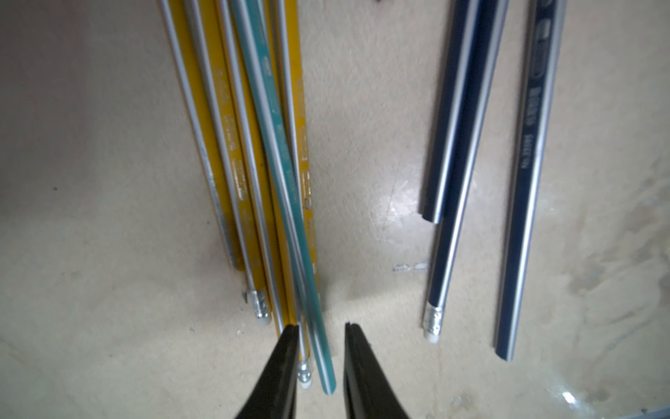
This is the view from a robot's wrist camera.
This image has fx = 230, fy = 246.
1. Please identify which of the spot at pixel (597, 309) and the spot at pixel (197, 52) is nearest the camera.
spot at pixel (197, 52)
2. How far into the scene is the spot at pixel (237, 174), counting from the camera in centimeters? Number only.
8.4
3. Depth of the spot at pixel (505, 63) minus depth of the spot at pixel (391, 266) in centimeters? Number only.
-2.5
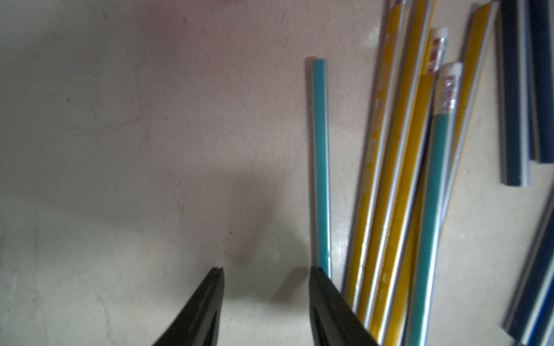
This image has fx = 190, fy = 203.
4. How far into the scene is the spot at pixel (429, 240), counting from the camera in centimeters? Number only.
8.6
